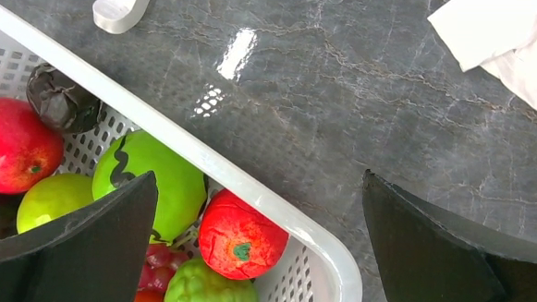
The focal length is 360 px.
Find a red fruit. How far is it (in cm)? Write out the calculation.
Location: (16, 151)
Edge pixels: (16, 100), (16, 193)
Apparent span = 193 - 100 = 93 px
Real span ≈ 7.6 cm
Distance from the camera = focal length · real span / apparent span = 360 · 7.6 / 93 = 29.4 cm
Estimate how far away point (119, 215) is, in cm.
11.1
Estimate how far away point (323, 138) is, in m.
0.284
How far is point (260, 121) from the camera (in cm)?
29.5
